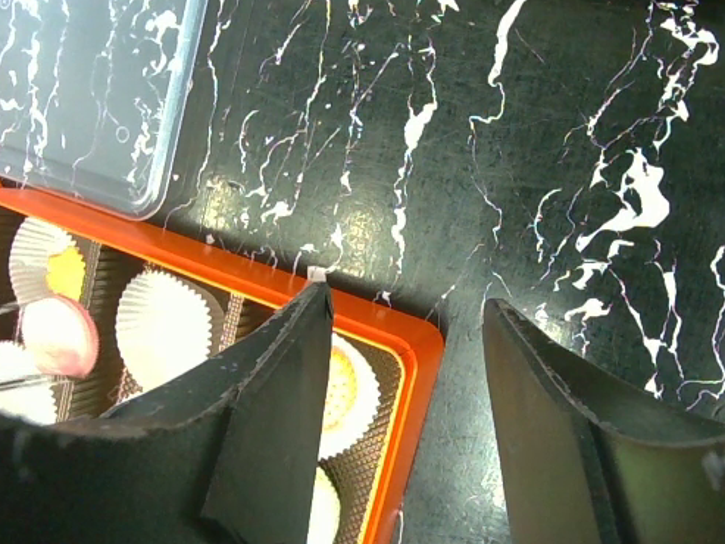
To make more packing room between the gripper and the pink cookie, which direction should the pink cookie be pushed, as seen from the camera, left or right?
left

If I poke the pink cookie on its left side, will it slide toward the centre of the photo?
yes

